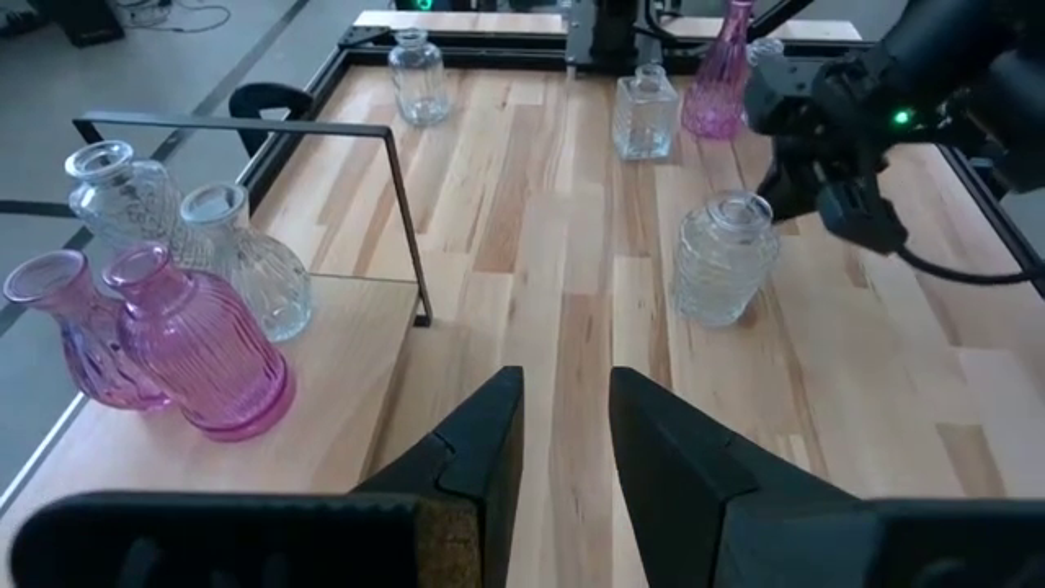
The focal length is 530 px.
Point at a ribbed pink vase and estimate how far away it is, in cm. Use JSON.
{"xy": [190, 332], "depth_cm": 27.2}
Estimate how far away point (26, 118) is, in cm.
232.0
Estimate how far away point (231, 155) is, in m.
2.11
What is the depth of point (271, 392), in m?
0.33
